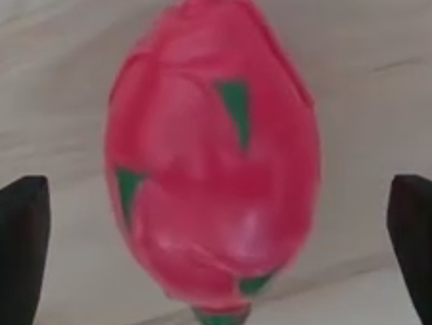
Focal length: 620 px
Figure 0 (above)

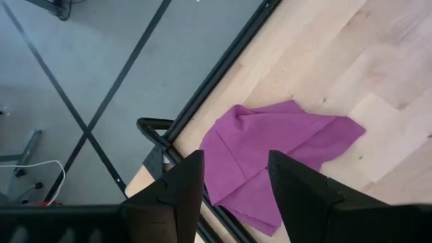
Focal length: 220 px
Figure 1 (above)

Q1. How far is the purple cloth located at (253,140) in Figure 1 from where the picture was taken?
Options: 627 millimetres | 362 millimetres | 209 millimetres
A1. 362 millimetres

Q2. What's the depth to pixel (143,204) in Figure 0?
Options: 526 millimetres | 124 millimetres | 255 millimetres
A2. 124 millimetres

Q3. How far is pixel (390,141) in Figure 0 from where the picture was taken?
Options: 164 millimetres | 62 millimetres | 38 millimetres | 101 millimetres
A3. 164 millimetres

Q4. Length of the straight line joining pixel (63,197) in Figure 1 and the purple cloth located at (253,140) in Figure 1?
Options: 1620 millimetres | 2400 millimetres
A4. 2400 millimetres

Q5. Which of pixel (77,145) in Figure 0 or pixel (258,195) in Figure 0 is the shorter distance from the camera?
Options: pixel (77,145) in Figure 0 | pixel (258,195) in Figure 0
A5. pixel (258,195) in Figure 0

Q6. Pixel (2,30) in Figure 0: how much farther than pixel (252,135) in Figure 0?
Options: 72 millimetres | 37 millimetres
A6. 37 millimetres

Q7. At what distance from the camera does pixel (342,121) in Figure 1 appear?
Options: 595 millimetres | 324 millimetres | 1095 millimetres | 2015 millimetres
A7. 324 millimetres

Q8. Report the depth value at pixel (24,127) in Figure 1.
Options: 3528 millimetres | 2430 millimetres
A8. 2430 millimetres

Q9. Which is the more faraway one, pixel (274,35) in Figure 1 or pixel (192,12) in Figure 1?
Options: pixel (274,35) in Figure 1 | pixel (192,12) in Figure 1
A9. pixel (192,12) in Figure 1

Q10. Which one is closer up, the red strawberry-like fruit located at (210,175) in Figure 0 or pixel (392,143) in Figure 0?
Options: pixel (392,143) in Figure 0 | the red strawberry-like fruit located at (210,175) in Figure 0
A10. the red strawberry-like fruit located at (210,175) in Figure 0

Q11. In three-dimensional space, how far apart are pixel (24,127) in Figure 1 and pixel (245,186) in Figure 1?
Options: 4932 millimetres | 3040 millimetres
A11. 3040 millimetres

